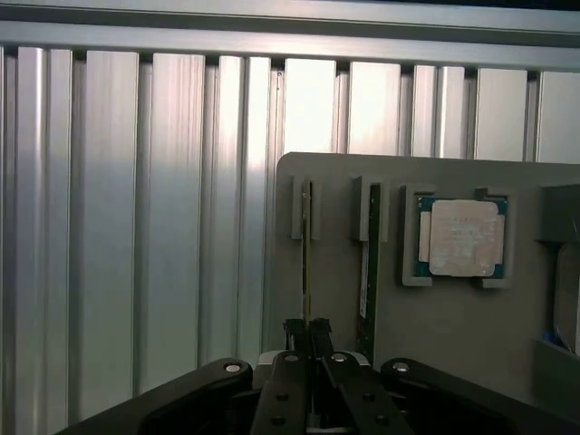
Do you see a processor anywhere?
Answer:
Yes.
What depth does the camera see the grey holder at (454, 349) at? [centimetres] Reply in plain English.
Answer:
In this image, the depth of the grey holder at (454, 349) is roughly 21.5 centimetres.
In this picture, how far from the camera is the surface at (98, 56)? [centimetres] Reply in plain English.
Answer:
The estimated depth of the surface at (98, 56) from the camera is 21.2 centimetres.
